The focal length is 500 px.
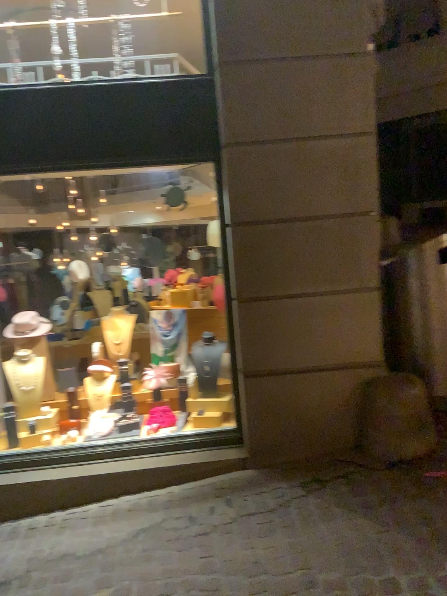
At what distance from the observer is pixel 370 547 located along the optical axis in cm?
226

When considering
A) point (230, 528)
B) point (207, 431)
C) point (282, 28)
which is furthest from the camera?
point (207, 431)

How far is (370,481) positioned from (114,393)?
1.92 m

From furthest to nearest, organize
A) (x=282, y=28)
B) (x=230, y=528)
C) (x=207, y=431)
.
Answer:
(x=207, y=431) > (x=282, y=28) > (x=230, y=528)

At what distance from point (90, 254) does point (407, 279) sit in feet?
8.20

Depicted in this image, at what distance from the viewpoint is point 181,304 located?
368cm

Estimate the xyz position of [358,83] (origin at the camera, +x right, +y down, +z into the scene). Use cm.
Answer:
(82, -124, 297)

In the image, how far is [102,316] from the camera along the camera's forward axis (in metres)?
4.08

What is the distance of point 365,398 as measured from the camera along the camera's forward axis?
316 centimetres

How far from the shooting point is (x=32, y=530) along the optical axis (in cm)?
288

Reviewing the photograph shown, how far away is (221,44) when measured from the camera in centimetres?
292

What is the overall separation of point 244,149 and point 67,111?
1.12 meters

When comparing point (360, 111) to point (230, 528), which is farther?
point (360, 111)

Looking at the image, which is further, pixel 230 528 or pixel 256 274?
pixel 256 274

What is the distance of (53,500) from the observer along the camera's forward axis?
3.12 metres

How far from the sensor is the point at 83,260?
4172 millimetres

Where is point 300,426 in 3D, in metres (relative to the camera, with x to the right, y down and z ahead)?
(0.50, 0.86, 3.17)

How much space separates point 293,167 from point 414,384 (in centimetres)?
151

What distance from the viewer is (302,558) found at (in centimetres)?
225

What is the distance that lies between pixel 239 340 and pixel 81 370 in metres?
1.57

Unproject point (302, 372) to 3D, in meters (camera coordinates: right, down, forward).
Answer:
(0.51, 0.51, 3.14)

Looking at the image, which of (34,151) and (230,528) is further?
(34,151)

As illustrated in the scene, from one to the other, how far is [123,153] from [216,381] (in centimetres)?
177
